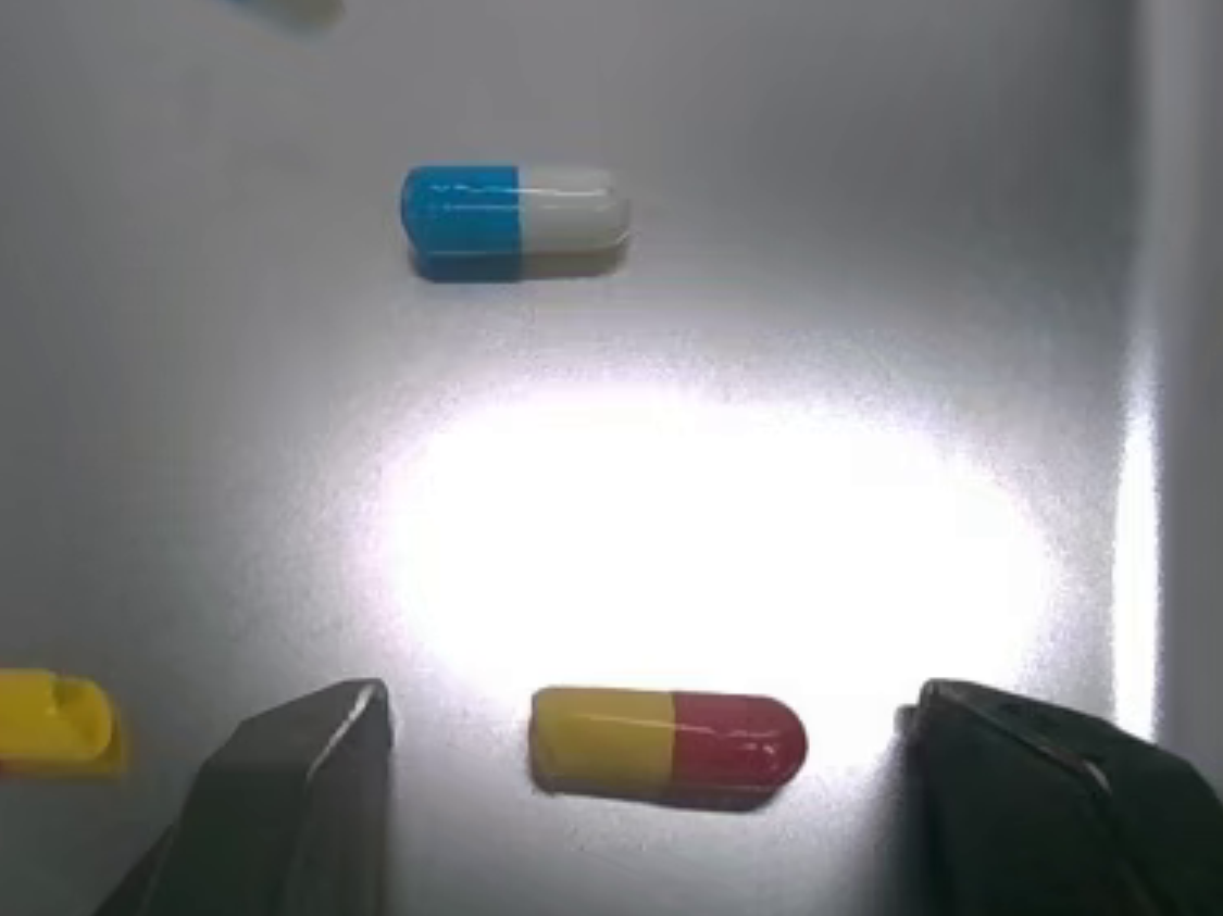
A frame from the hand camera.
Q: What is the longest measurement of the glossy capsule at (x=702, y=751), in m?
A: 0.021 meters
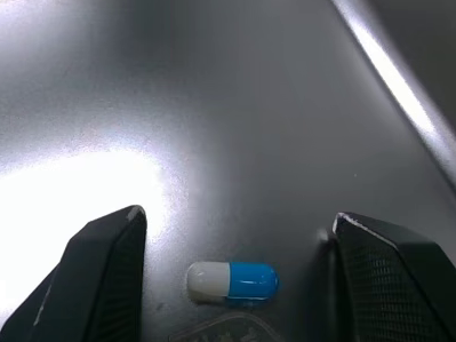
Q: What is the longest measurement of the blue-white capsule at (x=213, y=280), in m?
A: 0.020 meters
